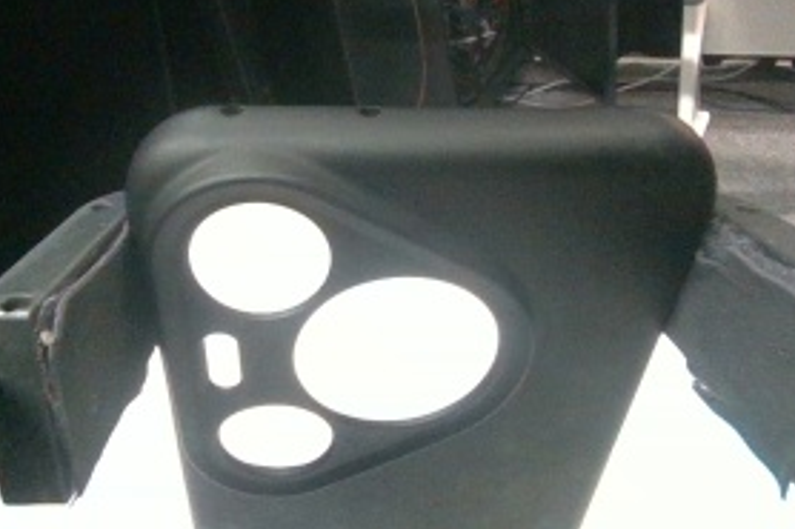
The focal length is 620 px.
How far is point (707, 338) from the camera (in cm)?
8.3
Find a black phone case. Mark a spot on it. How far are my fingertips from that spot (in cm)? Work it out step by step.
Where the fingertips would meet: pixel (396, 223), depth ~ 11.2 cm
Black phone case: pixel (416, 318), depth ~ 8.3 cm
Ahead = object depth - fingertip depth = 8.3 - 11.2 = -2.9 cm
Right of the fingertips ~ 0.0 cm
Down from the fingertips ~ 1.1 cm
Total distance = sqrt(ahead**2 + right**2 + down**2) = sqrt((-2.9)**2 + 0.0**2 + 1.1**2) = 3.1 cm
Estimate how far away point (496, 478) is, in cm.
9.6
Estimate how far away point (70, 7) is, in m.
1.28
